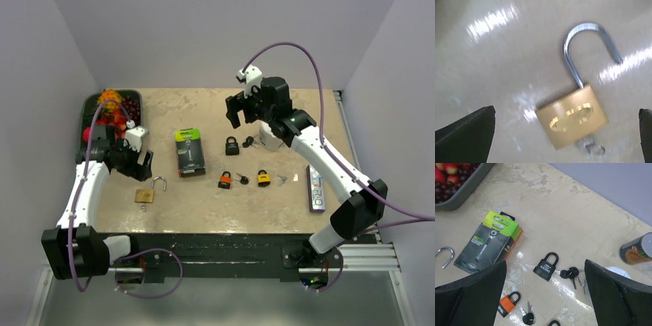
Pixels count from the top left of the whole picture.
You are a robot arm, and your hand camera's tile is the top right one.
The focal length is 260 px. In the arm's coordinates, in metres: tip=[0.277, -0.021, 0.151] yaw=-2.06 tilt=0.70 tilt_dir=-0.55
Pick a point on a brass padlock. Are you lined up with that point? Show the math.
Brass padlock: at (572, 115)
Spot straight below the gripper: (564, 75)
Gap right in the picture ≈ 0.009 m
Gap up in the picture ≈ -0.042 m
Picture right, in the arm's axes = (cos(yaw), sin(yaw)) = (cos(-2.06), sin(-2.06)) = (-0.470, -0.883)
Picture up, in the arm's axes = (-sin(yaw), cos(yaw)) = (0.883, -0.470)
Move = gap right × picture right + gap up × picture up = 0.009 × (-0.470, -0.883) + (-0.042) × (0.883, -0.470) = (-0.041, 0.012) m
New position = tip + move = (0.277, -0.021) + (-0.041, 0.012) = (0.236, -0.009) m
Length of the move = √((-0.041)² + 0.012²) = 0.043 m
Lined up (within 0.02 m)? 0.043 ≥ 0.02, so no
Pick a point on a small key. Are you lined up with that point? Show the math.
Small key: at (589, 146)
Spot straight below the gripper: (564, 75)
Gap right in the picture ≈ 0.029 m
Gap up in the picture ≈ -0.086 m
Picture right, in the arm's axes = (cos(yaw), sin(yaw)) = (cos(-2.06), sin(-2.06)) = (-0.470, -0.883)
Picture up, in the arm's axes = (-sin(yaw), cos(yaw)) = (0.883, -0.470)
Move = gap right × picture right + gap up × picture up = 0.029 × (-0.470, -0.883) + (-0.086) × (0.883, -0.470) = (-0.090, 0.015) m
New position = tip + move = (0.277, -0.021) + (-0.090, 0.015) = (0.187, -0.006) m
Length of the move = √((-0.090)² + 0.015²) = 0.091 m
Lined up (within 0.02 m)? 0.091 ≥ 0.02, so no
